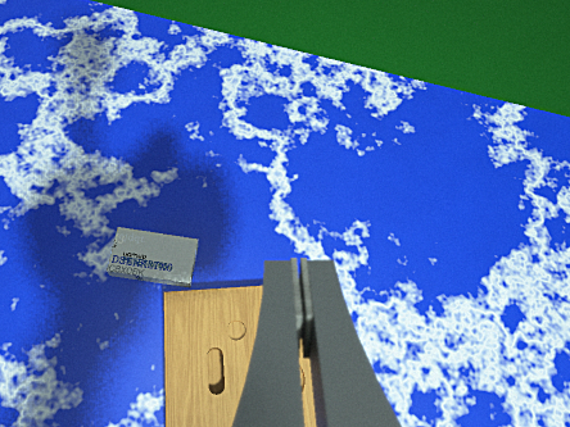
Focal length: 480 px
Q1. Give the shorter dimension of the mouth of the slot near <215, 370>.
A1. 1.4 centimetres

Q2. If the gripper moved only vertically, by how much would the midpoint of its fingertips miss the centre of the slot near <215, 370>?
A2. 1.7 centimetres

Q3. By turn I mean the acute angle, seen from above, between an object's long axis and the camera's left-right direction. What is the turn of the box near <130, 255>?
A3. 6°

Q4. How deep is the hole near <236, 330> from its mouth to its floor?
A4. 0.3 centimetres

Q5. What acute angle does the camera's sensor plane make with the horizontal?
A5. 23°

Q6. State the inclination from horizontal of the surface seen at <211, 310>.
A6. 0°

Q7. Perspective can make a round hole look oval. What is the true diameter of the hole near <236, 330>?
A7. 1.7 centimetres

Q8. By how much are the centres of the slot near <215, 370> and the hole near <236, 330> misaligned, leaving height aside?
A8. 3.8 centimetres

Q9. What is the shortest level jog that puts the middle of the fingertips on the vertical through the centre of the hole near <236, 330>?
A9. 2.6 centimetres

